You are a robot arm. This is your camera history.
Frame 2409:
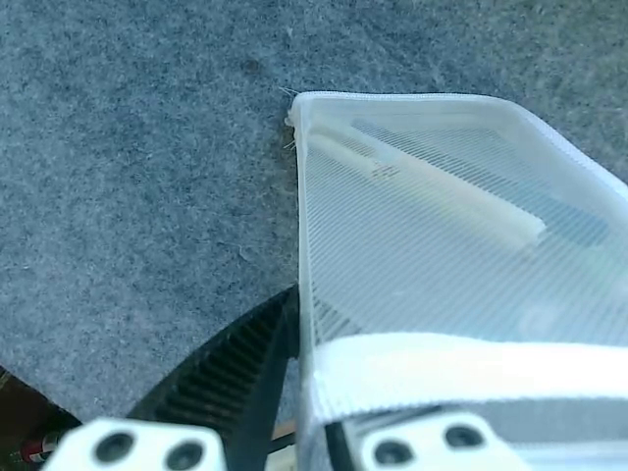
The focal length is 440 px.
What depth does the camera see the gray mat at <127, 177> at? About 25.8 cm
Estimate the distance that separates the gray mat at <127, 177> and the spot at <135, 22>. About 8.7 cm
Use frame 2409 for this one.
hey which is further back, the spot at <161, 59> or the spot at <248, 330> The spot at <161, 59>
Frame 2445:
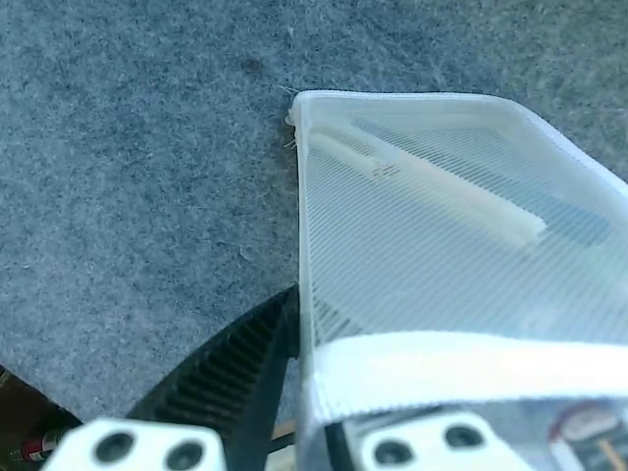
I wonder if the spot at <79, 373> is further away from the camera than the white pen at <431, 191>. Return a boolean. True
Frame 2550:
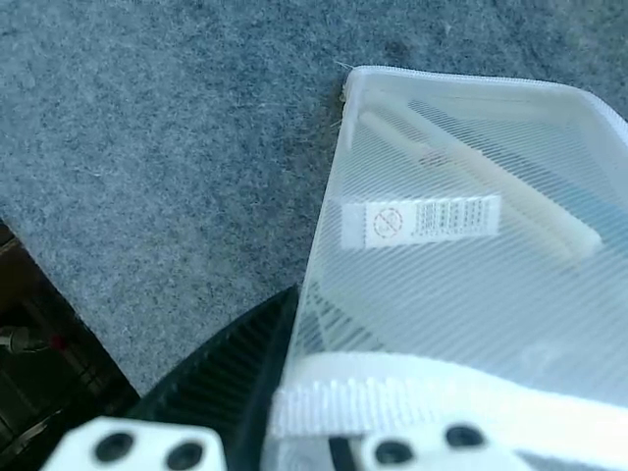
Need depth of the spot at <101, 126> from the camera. About 24.6 cm
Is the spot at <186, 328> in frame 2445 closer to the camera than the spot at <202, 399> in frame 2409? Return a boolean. False
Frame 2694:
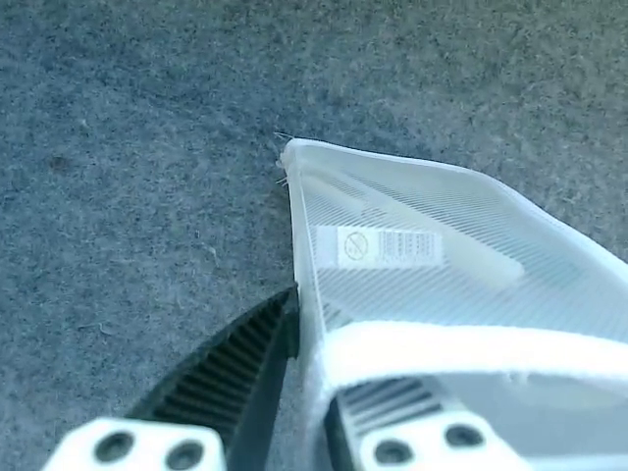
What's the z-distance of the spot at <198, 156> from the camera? About 27.8 cm
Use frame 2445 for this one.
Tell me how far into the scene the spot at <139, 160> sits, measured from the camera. About 25.7 cm
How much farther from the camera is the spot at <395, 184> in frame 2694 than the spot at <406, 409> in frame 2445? 16.9 cm
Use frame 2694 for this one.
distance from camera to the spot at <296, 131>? About 28.2 cm
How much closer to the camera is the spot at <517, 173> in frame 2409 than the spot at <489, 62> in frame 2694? 5.9 cm
